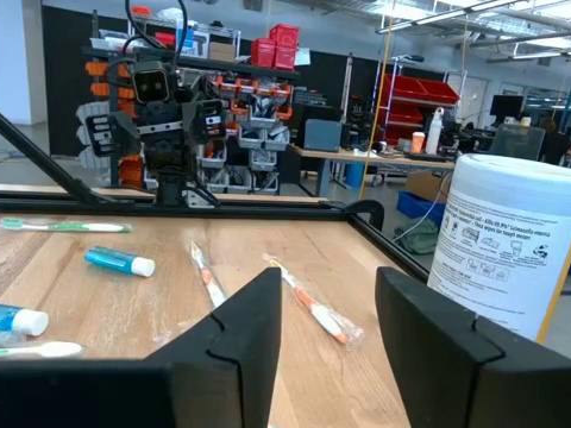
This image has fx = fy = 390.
### If a rail moved the gripper sideways until it reached the white cap at (31, 320), would it carry the gripper right or left in the camera image?
Left

### Suppose the picture is rotated 360 degrees. Which side of the gripper would the toothbrush at (52, 350) then be on, left or right?
Left

